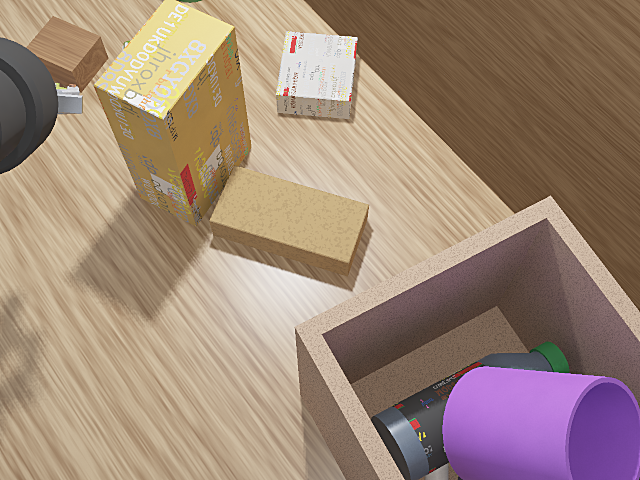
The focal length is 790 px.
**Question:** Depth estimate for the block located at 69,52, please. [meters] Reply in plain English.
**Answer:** In this image, the depth of the block located at 69,52 is roughly 0.771 metres.

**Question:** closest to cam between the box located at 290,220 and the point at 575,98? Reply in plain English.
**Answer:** Of the box located at 290,220 and the point at 575,98, the camera is closer to the box located at 290,220.

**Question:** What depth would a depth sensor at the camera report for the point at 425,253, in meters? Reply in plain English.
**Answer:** The point at 425,253 lies at roughly 0.715 metres from the camera.

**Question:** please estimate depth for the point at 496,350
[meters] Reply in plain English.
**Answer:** From the viewpoint of this photo, the point at 496,350 is 0.672 metres away.

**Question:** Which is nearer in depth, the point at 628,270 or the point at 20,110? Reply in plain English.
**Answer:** The nearer to the camera, of the point at 628,270 and the point at 20,110, is the point at 20,110.

